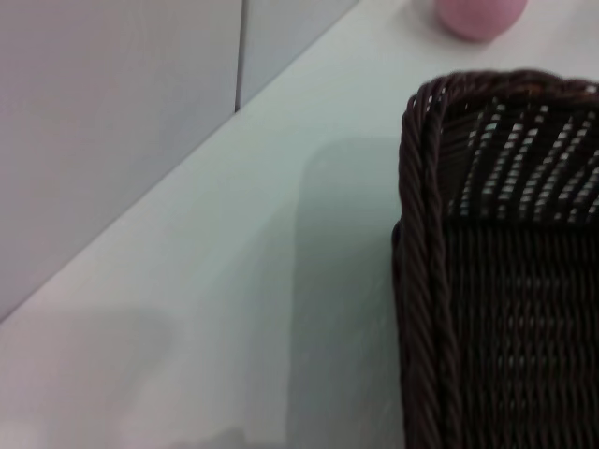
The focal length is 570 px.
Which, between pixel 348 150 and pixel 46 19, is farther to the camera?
pixel 348 150

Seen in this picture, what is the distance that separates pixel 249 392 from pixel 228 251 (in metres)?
0.08

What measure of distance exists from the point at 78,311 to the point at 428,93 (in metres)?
0.20

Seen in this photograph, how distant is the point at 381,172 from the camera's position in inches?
13.94

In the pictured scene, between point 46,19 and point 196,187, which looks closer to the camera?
point 46,19

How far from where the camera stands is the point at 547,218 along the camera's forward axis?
0.33m

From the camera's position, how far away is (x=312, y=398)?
283 millimetres

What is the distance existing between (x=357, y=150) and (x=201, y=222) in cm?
11.0

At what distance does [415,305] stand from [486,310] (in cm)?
12.0

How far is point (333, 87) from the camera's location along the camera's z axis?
382 millimetres

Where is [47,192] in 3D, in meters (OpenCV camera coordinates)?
(-0.108, -0.015, 0.251)

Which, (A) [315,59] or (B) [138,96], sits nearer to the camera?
(B) [138,96]

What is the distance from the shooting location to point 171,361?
0.929 feet

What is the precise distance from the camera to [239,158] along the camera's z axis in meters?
0.34

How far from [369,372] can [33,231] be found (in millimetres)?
176

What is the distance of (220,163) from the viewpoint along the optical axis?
1.122ft

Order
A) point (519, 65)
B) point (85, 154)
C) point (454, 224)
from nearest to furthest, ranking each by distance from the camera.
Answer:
1. point (85, 154)
2. point (454, 224)
3. point (519, 65)

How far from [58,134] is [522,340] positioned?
0.808 ft

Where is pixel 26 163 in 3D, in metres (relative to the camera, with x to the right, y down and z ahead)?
(-0.106, -0.026, 0.230)

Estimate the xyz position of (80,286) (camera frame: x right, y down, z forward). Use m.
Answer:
(-0.109, 0.031, 0.295)

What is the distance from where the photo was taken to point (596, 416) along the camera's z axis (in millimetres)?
286

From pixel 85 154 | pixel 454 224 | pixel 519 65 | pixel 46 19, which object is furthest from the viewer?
pixel 519 65

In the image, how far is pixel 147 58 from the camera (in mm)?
253
